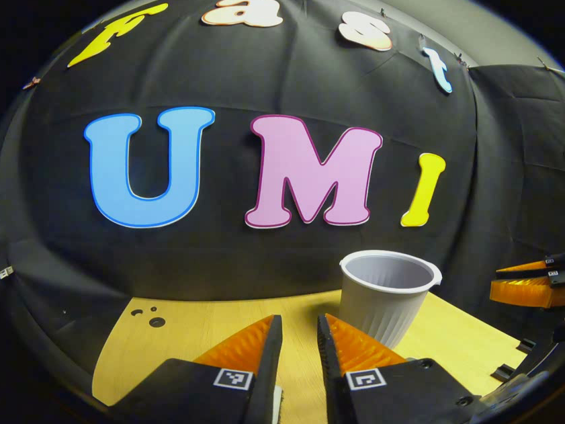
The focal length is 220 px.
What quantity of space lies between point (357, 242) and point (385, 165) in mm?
276

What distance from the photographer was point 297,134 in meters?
0.474

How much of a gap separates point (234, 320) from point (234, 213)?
34.8cm

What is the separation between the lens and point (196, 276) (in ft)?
1.811

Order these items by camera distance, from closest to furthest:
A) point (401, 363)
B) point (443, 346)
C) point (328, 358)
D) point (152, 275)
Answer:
point (401, 363)
point (328, 358)
point (443, 346)
point (152, 275)

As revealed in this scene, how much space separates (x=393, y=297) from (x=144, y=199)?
57.8 centimetres

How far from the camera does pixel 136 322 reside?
445 mm

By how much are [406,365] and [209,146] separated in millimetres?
503

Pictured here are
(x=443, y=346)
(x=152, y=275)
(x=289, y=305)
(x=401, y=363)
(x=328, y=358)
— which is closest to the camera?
(x=401, y=363)

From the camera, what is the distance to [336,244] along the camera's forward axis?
609mm

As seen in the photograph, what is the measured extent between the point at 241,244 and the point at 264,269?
0.116 metres

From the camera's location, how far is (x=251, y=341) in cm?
10.1

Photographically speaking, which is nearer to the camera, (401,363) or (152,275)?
(401,363)

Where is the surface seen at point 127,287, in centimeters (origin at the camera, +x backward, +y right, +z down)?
(-51.2, -49.6, 26.3)

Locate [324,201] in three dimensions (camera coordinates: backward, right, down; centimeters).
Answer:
(-55.1, 11.0, -3.2)

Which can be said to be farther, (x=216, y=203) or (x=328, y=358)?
(x=216, y=203)

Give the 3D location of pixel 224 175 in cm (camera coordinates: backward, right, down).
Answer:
(-47.3, -13.3, -9.6)

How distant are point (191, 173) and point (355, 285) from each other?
43.5cm

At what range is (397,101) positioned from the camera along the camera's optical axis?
49.0 cm

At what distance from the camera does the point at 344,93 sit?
0.458m

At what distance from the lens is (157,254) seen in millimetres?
499

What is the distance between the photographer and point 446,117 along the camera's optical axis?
538mm

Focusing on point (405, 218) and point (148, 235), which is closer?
point (148, 235)
